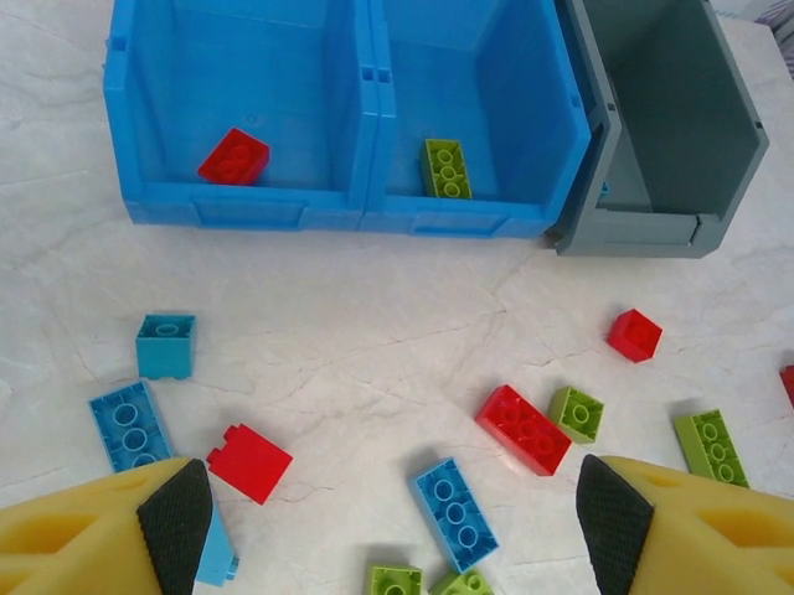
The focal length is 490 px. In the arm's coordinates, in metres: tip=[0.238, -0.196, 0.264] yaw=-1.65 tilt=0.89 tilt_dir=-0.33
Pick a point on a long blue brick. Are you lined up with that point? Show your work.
Long blue brick: at (455, 513)
Spot straight below the gripper: (281, 497)
Gap right in the image ≈ 0.111 m
Gap up in the image ≈ -0.011 m
Image right, in the arm's axes = (cos(yaw), sin(yaw)) = (cos(-1.65), sin(-1.65)) = (-0.079, -0.997)
Image up, in the arm's axes = (-sin(yaw), cos(yaw)) = (0.997, -0.079)
Move = gap right × image right + gap up × image up = 0.111 × (-0.079, -0.997) + (-0.011) × (0.997, -0.079) = (-0.020, -0.110) m
Goal = tip + move = (0.238, -0.196) + (-0.020, -0.110) = (0.218, -0.306) m
Distance to move = √((-0.020)² + (-0.110)²) = 0.112 m
Lined up (within 0.02 m)? 0.112 ≥ 0.02, so no
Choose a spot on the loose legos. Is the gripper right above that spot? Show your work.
Loose legos: at (249, 462)
Spot straight below the gripper: (281, 497)
Gap right in the image ≈ -0.023 m
Gap up in the image ≈ 0.019 m
Image right, in the arm's axes = (cos(yaw), sin(yaw)) = (cos(-1.65), sin(-1.65)) = (-0.079, -0.997)
Image up, in the arm's axes = (-sin(yaw), cos(yaw)) = (0.997, -0.079)
Move = gap right × image right + gap up × image up = -0.023 × (-0.079, -0.997) + 0.019 × (0.997, -0.079) = (0.021, 0.021) m
Goal = tip + move = (0.238, -0.196) + (0.021, 0.021) = (0.259, -0.175) m
Distance to move = √(0.021² + 0.021²) = 0.030 m
Lined up (within 0.02 m)? 0.030 ≥ 0.02, so no
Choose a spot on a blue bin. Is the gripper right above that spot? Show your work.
Blue bin: at (369, 220)
Spot straight below the gripper: (281, 497)
Gap right in the image ≈ 0.044 m
Gap up in the image ≈ 0.183 m
Image right, in the arm's axes = (cos(yaw), sin(yaw)) = (cos(-1.65), sin(-1.65)) = (-0.079, -0.997)
Image up, in the arm's axes = (-sin(yaw), cos(yaw)) = (0.997, -0.079)
Move = gap right × image right + gap up × image up = 0.044 × (-0.079, -0.997) + 0.183 × (0.997, -0.079) = (0.179, -0.058) m
Goal = tip + move = (0.238, -0.196) + (0.179, -0.058) = (0.417, -0.254) m
Distance to move = √(0.179² + (-0.058)²) = 0.188 m
Lined up (within 0.02 m)? 0.188 ≥ 0.02, so no
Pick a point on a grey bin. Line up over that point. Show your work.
Grey bin: at (639, 231)
Spot straight below the gripper: (281, 497)
Gap right in the image ≈ 0.267 m
Gap up in the image ≈ 0.200 m
Image right, in the arm's axes = (cos(yaw), sin(yaw)) = (cos(-1.65), sin(-1.65)) = (-0.079, -0.997)
Image up, in the arm's axes = (-sin(yaw), cos(yaw)) = (0.997, -0.079)
Move = gap right × image right + gap up × image up = 0.267 × (-0.079, -0.997) + 0.200 × (0.997, -0.079) = (0.178, -0.282) m
Goal = tip + move = (0.238, -0.196) + (0.178, -0.282) = (0.416, -0.478) m
Distance to move = √(0.178² + (-0.282)²) = 0.333 m
Lined up to begin with (within 0.02 m)? 0.333 ≥ 0.02, so no
